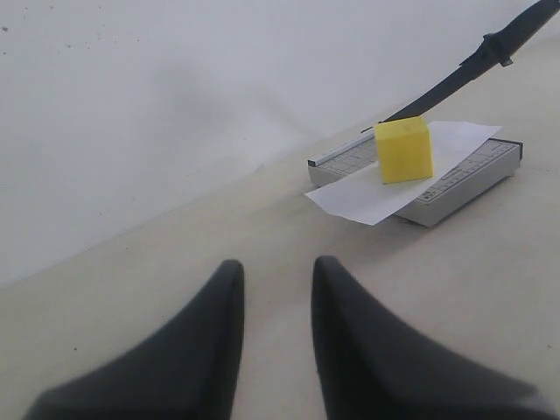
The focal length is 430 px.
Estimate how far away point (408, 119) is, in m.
0.55
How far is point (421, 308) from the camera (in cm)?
39.5
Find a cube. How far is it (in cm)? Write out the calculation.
Location: (402, 149)
Opposite edges: (399, 120), (410, 180)
Size in the image = sqrt((410 - 399)**2 + (180 - 120)**2) = 61 px
Real size ~ 7.8 cm
Depth = focal length * real size / size in the image = 430 * 7.8 / 61 = 55.0 cm
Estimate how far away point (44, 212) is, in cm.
63.4
